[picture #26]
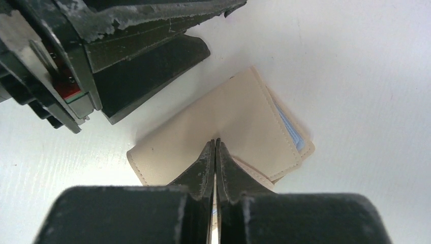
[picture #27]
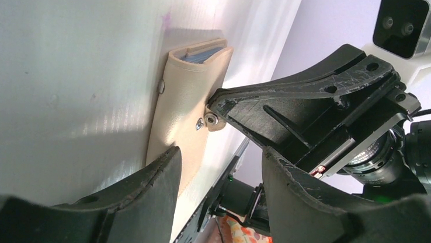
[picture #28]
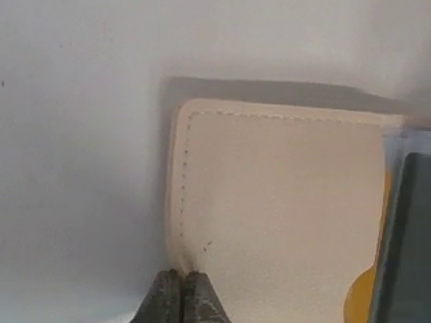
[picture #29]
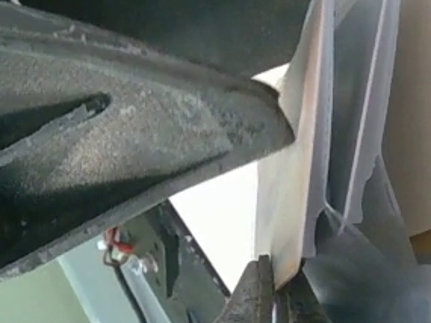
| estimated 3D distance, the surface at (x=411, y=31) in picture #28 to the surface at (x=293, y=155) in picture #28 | 2.0 inches |
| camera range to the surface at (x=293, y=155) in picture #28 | 6.2 inches |
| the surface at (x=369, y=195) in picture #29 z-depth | 5.3 inches |
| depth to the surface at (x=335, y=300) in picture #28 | 6.7 inches |
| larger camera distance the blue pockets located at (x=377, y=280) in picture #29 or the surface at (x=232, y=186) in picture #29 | The surface at (x=232, y=186) in picture #29 |
